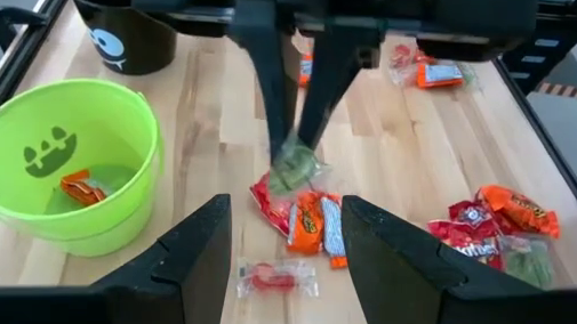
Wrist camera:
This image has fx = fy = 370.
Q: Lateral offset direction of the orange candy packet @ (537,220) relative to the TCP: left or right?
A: right
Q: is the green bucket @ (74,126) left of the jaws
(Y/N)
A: Y.
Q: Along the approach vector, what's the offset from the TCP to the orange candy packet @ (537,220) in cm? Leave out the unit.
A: 26.4
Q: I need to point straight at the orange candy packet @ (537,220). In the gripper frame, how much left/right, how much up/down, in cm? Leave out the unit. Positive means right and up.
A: 30.8, -16.5
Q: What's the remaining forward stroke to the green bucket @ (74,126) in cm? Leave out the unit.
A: 26.7
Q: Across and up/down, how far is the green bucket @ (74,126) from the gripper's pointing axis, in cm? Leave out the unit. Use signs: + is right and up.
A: -19.6, -5.5
